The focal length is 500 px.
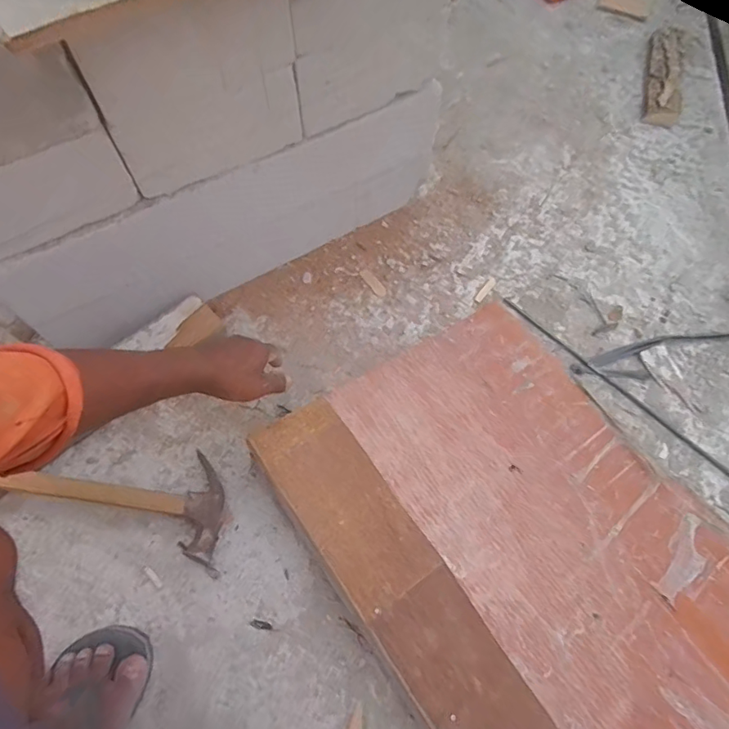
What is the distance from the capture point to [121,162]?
20.19 inches

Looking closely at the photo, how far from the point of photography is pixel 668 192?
2.725 ft

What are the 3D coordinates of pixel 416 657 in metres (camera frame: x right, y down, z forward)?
(0.049, 0.278, 0.473)

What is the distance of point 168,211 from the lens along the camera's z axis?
0.584 metres

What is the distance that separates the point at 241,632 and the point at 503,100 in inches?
37.37

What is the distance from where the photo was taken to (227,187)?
60.1 centimetres

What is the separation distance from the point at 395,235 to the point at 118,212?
40.4 centimetres

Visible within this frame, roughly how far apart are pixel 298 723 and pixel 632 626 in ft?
1.178

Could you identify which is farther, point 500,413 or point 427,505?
point 500,413

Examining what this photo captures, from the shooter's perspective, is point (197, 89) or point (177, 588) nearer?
point (197, 89)

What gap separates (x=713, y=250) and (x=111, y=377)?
0.857 m

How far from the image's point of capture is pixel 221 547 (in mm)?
594

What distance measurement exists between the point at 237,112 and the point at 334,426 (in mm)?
363

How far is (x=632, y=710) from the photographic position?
0.468 m

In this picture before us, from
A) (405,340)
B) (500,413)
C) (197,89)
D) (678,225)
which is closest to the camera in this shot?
(197,89)

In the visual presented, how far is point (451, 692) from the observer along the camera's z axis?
0.459 meters

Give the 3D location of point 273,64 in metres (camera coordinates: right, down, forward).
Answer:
(-0.095, -0.312, 0.518)

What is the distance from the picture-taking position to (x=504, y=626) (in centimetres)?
49.4

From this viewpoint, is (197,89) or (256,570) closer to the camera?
(197,89)

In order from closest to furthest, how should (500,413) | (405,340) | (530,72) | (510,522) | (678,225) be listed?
(510,522) < (500,413) < (405,340) < (678,225) < (530,72)

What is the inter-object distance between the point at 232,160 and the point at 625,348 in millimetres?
577

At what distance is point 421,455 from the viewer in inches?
22.83

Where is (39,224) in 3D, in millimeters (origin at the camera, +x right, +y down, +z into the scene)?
(-339, -146, 519)
